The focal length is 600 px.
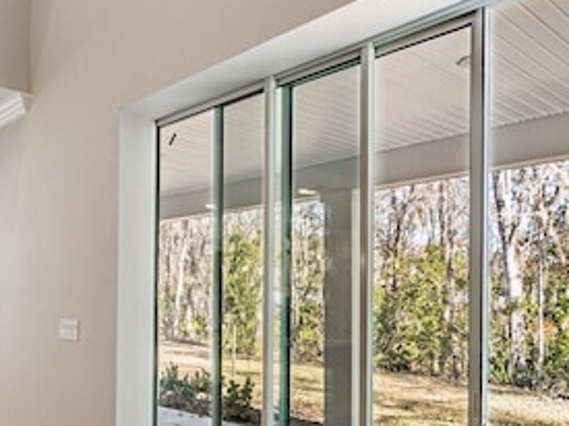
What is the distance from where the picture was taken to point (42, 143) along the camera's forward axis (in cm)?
370

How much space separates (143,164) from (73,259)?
701 mm

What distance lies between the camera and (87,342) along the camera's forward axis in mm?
3139

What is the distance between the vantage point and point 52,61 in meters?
3.63

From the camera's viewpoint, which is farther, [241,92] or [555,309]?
[241,92]

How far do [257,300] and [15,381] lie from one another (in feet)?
6.73

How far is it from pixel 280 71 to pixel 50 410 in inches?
92.9

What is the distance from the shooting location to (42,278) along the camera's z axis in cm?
355

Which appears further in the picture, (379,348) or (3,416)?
(3,416)

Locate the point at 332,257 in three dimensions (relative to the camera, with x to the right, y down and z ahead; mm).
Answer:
(183, 194, 2493)

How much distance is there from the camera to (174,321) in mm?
3138

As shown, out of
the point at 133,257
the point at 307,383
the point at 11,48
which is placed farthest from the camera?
the point at 11,48

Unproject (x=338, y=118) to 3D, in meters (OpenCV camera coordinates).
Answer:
(0.20, -0.37, 2.56)

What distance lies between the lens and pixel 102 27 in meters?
3.25

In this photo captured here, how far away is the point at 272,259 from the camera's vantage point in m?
2.65

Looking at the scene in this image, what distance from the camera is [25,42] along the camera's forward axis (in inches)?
150

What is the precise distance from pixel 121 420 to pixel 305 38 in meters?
2.03

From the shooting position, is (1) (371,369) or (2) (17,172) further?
(2) (17,172)

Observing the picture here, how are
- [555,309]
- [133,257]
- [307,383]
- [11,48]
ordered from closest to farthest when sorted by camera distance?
1. [555,309]
2. [307,383]
3. [133,257]
4. [11,48]

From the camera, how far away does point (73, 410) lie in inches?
125

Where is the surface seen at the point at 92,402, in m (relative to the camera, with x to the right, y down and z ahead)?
(-1.06, 1.04, 3.07)

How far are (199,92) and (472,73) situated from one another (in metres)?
1.29

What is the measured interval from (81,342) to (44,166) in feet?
3.87
